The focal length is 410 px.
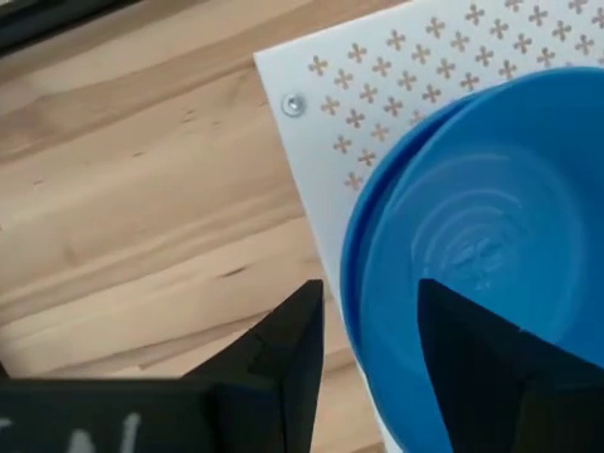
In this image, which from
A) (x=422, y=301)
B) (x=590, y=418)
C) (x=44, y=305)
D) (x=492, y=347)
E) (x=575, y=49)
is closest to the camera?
(x=590, y=418)

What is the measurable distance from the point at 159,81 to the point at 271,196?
113 mm

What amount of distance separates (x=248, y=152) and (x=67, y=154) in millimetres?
132

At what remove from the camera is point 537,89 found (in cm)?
12.0

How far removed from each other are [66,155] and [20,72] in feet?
0.20

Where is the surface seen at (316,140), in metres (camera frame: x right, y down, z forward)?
(0.006, -0.035, 0.166)

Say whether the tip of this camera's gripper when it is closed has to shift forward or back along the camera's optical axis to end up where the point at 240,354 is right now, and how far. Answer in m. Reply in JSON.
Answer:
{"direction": "back", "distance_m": 0.041}

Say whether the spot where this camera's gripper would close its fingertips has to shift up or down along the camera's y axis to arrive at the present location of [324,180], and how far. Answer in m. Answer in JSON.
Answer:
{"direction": "up", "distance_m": 0.039}

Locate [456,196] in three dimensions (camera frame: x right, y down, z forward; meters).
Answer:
(0.058, -0.011, 0.147)

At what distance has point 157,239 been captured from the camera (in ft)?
1.05

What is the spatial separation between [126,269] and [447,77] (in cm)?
27.2

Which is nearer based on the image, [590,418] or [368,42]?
[590,418]

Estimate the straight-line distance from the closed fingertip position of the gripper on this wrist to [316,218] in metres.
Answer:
0.07

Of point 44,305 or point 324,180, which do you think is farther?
point 44,305

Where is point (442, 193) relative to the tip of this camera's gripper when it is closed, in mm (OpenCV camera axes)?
(32, -32, 37)

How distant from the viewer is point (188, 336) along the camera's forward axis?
1.095 feet

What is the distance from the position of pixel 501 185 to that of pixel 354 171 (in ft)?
0.19

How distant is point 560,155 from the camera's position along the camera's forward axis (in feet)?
0.47

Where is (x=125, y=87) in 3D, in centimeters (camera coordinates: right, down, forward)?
(-12.4, -9.9, 30.0)

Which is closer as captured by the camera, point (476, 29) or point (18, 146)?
point (476, 29)

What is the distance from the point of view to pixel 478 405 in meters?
0.07

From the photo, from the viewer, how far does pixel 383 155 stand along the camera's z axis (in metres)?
0.17

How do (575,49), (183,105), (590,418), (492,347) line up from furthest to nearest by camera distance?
(183,105) > (575,49) > (492,347) > (590,418)

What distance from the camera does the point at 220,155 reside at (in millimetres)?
305

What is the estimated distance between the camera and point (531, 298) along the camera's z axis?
0.16m

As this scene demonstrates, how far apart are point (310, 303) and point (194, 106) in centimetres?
24.7

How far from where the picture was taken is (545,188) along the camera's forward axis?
151mm
